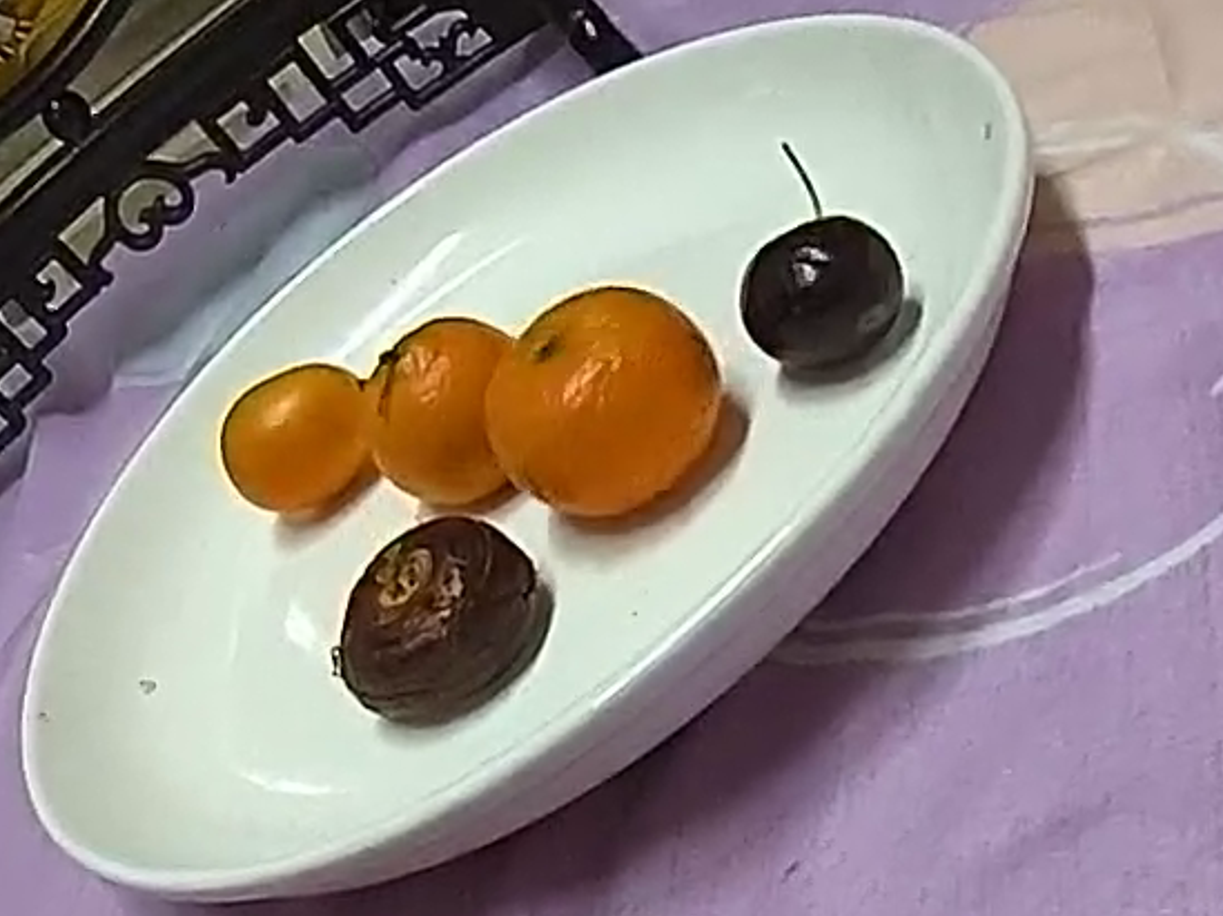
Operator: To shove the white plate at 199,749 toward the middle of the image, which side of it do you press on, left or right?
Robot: Left.
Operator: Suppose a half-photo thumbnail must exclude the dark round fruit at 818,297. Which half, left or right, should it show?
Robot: Left.
